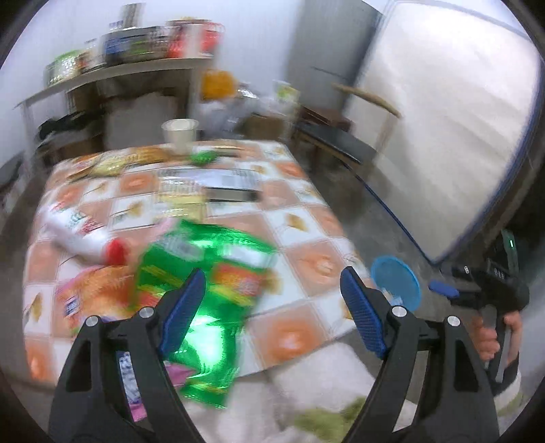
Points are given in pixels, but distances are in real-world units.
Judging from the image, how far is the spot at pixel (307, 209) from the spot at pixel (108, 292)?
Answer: 38.3 cm
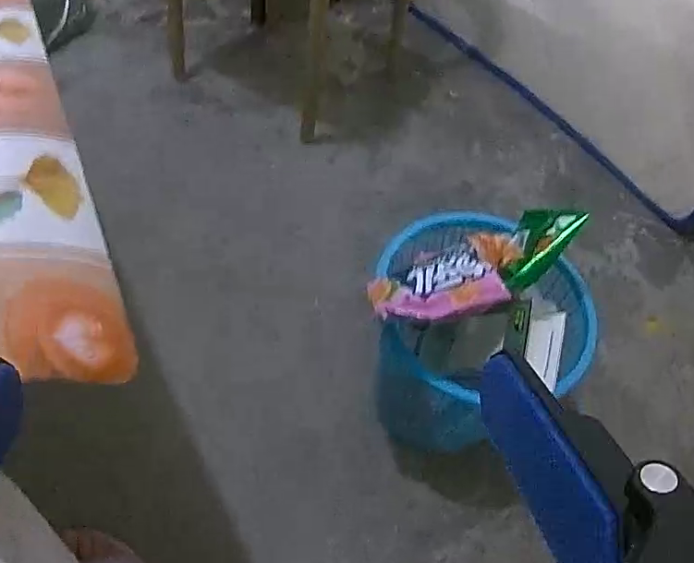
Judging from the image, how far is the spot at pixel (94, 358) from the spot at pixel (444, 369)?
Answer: 42.2 cm
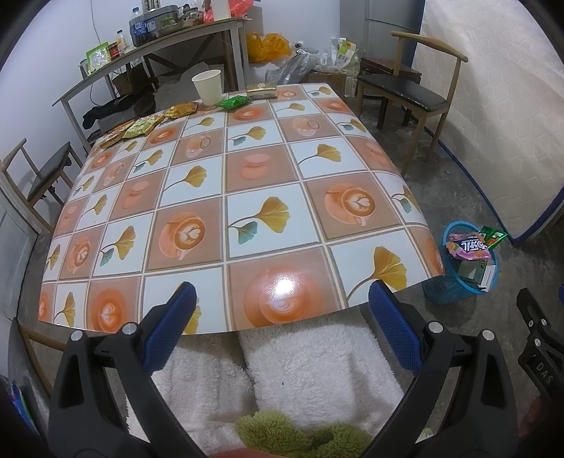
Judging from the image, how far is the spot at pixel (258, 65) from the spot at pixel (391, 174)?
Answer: 168.1 cm
